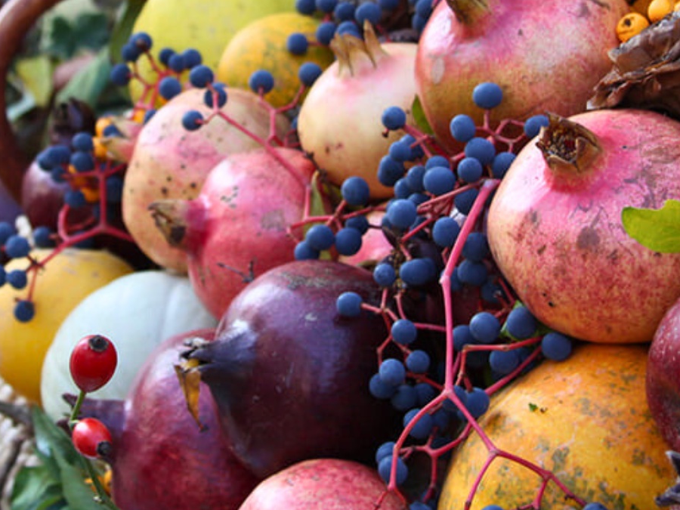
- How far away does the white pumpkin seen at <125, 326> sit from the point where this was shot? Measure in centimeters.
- 78.4 centimeters.
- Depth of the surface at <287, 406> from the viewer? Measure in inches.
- 26.8 inches.
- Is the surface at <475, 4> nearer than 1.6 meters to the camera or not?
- Yes.
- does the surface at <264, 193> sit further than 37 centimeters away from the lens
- Yes.
